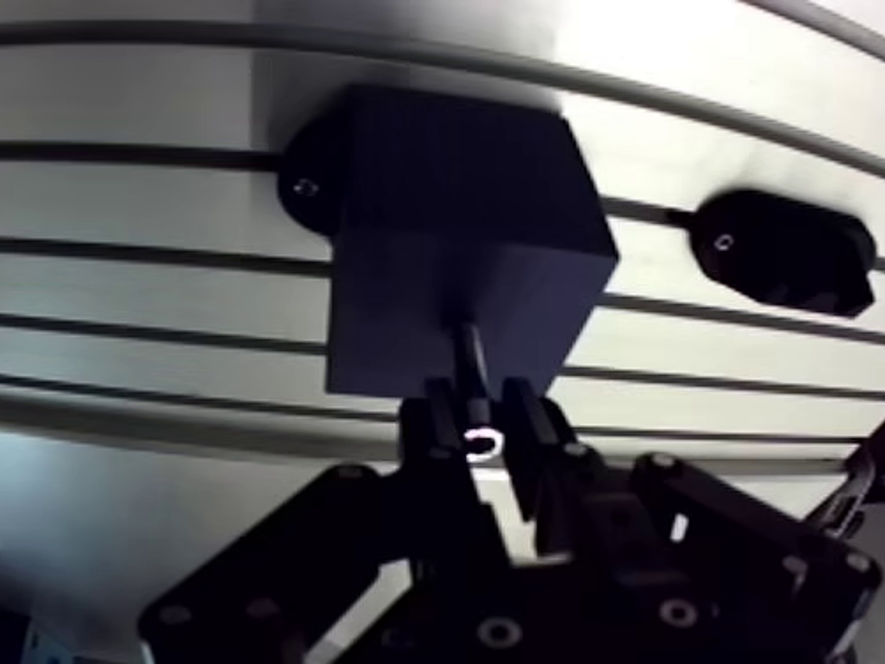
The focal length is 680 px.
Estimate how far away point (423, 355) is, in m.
0.204
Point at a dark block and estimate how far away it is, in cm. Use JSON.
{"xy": [474, 239], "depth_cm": 17.0}
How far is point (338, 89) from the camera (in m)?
0.216
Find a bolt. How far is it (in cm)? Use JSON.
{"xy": [304, 188], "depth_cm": 23.2}
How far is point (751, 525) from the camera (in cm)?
10.7
